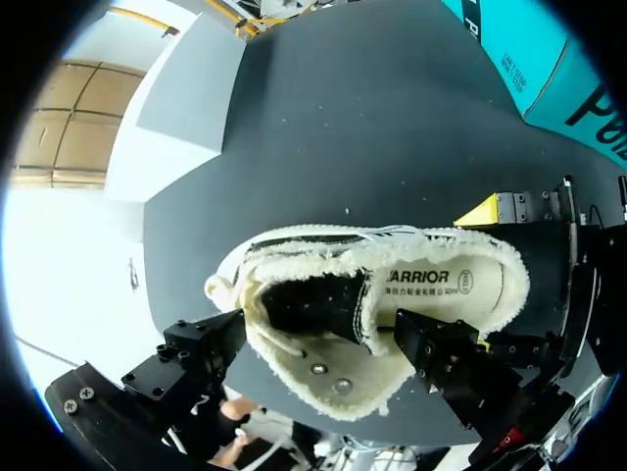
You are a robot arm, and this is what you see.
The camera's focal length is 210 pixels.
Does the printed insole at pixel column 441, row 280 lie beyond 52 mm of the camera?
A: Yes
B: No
A
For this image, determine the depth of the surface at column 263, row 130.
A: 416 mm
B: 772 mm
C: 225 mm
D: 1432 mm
C
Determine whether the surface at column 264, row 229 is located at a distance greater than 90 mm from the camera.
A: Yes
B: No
A
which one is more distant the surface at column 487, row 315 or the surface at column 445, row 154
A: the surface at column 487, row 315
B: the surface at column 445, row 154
B
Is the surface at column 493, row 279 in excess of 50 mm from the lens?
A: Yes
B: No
A
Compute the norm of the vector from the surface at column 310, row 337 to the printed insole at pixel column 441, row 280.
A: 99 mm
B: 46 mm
A
